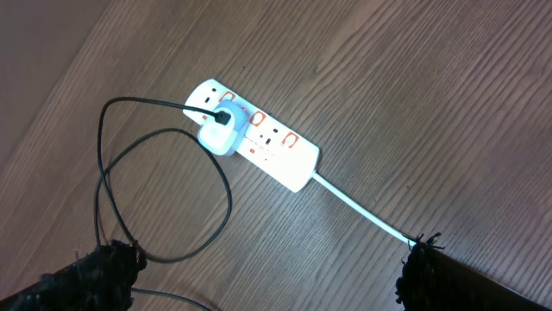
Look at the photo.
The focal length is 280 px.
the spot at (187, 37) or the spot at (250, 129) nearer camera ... the spot at (250, 129)
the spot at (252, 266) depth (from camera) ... 15.3 inches
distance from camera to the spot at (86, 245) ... 17.8 inches
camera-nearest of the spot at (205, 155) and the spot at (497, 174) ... the spot at (497, 174)
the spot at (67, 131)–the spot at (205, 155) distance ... 10.5 inches
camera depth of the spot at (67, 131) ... 18.9 inches
